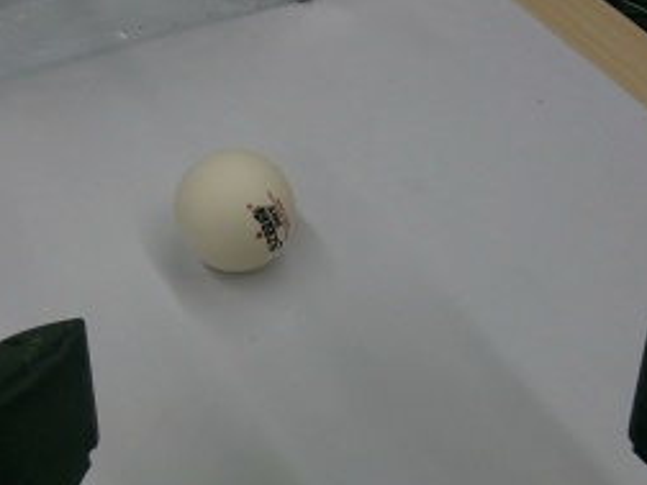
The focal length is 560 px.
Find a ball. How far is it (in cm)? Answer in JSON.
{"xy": [234, 211], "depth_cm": 16.8}
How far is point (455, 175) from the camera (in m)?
0.232
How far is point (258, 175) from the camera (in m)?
0.170
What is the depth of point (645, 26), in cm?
143.1
